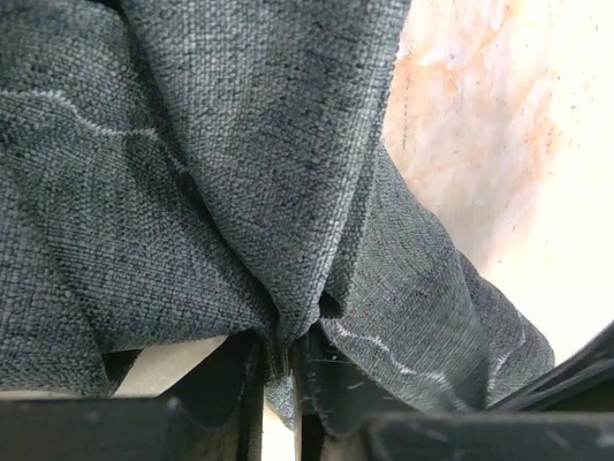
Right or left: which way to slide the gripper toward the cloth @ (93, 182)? left
